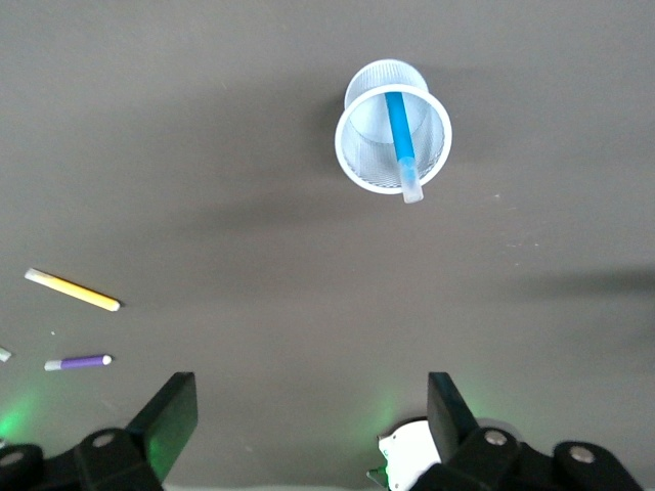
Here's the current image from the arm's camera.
What's the camera depth reading for the point at (397, 97)? Answer: 346 mm
The marker seen at (398, 133) vs the point at (212, 269): is the first one nearer the camera? Yes or no? Answer: Yes
Camera-to-point at (418, 374) range? Answer: 626 mm
Measure how far the marker seen at (398, 133) and the point at (397, 97) are from each other. Answer: 36 mm
Estimate the distance that separates the point at (212, 269) and the point at (441, 45). Answer: 383 mm
Tell me how far it is between the point at (277, 184) and the point at (574, 461). Answer: 399 mm
